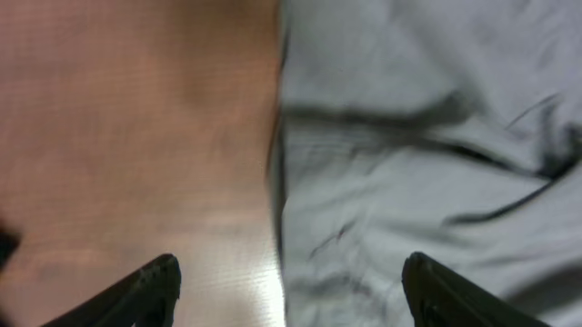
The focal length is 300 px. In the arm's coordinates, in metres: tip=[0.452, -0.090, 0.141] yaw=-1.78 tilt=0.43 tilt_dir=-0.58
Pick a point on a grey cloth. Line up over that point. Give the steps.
Grey cloth: at (443, 69)
Going straight down, the gripper lands at: (261, 193)
Error right in the image ≈ 0.156 m
Error up in the image ≈ 0.108 m
Image right, in the arm's axes = (cos(yaw), sin(yaw)) = (cos(-1.78), sin(-1.78)) = (-0.208, -0.978)
Image up, in the arm's axes = (-sin(yaw), cos(yaw)) = (0.978, -0.208)
Move = error right * image right + error up * image up = 0.156 * (-0.208, -0.978) + 0.108 * (0.978, -0.208) = (0.073, -0.175) m
Goal = tip + move = (0.452, -0.090) + (0.073, -0.175) = (0.525, -0.265) m
Length of the move = sqrt(0.073^2 + (-0.175)^2) = 0.190 m
Lined up already (within 0.02 m)? 0.190 >= 0.02, so no
